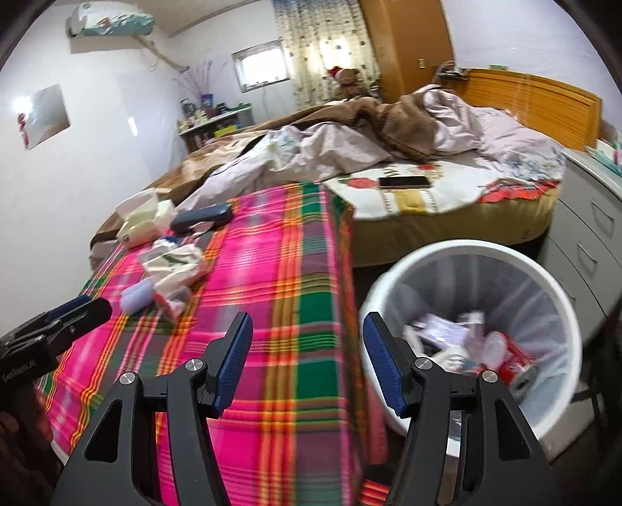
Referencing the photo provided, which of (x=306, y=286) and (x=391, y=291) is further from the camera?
(x=306, y=286)

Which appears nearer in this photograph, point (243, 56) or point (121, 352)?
point (121, 352)

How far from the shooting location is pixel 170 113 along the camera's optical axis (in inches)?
74.07

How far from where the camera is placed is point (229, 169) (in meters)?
0.661

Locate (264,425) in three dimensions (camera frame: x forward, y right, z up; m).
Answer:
(0.154, -0.032, -0.131)

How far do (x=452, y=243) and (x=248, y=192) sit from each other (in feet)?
1.952

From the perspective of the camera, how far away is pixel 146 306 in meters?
0.295

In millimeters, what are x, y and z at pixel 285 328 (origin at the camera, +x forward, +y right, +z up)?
(226, -19, -68)

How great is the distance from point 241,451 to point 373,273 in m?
0.610

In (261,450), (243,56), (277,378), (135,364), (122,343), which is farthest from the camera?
(243,56)

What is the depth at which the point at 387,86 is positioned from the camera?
5.751ft

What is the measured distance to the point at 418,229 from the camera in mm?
569

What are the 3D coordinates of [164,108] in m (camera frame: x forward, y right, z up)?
(1.774, -1.424, 1.529)

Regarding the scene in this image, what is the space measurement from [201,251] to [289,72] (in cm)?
259.2

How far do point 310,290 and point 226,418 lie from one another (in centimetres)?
15.6

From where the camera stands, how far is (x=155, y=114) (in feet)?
5.450

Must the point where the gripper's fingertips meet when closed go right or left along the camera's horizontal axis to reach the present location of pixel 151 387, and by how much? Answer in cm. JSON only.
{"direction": "left", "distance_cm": 5.5}

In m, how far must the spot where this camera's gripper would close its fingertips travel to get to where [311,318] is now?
0.102

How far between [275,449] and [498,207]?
28.89 inches

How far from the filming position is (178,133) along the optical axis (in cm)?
203.7

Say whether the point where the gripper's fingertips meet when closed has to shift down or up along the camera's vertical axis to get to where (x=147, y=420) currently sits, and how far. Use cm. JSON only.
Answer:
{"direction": "down", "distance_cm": 1.8}

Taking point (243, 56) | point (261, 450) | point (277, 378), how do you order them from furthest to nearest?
point (243, 56) > point (277, 378) > point (261, 450)

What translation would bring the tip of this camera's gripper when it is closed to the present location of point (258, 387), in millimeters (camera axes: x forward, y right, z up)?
(53, -41, -74)

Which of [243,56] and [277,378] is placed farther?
[243,56]

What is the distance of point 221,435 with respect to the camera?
0.149 m

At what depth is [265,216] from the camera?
401 mm

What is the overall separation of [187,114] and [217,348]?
2.930 metres
